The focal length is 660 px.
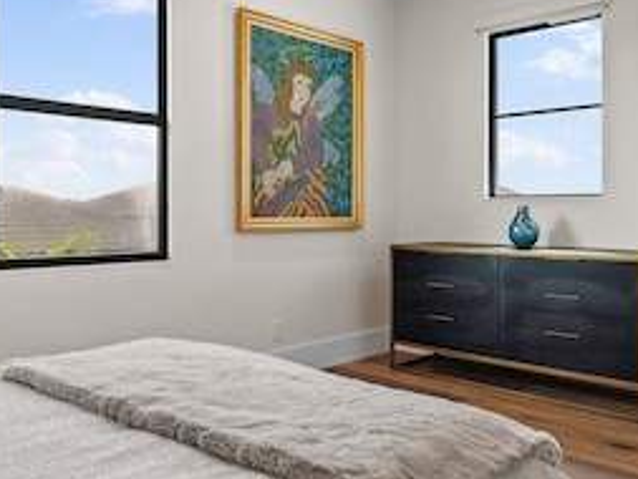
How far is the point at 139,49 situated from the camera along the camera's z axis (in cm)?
354

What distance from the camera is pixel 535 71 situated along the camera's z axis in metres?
4.00

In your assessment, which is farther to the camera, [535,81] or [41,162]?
[535,81]

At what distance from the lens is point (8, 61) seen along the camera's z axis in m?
3.14

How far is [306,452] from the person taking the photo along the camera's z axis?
3.78ft

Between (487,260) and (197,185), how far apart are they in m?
1.67

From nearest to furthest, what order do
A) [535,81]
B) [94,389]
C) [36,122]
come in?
1. [94,389]
2. [36,122]
3. [535,81]

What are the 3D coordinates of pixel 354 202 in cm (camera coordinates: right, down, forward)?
(28, -26, 449)

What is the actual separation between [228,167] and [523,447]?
2837mm

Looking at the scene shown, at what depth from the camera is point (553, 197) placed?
12.8ft

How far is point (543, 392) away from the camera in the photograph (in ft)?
11.8

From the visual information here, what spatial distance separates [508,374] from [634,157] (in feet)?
4.95

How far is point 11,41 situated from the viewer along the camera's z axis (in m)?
3.15

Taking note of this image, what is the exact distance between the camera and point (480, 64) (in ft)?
13.8

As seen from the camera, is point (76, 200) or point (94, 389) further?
point (76, 200)

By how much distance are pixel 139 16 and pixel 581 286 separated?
2675 millimetres

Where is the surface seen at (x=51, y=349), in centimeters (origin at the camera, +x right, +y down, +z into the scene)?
(-116, 48, 321)

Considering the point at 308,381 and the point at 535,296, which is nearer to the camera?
the point at 308,381

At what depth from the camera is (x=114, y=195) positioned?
3.48 m

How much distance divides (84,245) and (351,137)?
187 centimetres

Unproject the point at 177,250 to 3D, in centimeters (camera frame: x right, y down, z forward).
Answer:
(-70, 5, 364)

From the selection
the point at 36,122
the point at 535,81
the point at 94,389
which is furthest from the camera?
the point at 535,81

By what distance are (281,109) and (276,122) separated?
91mm
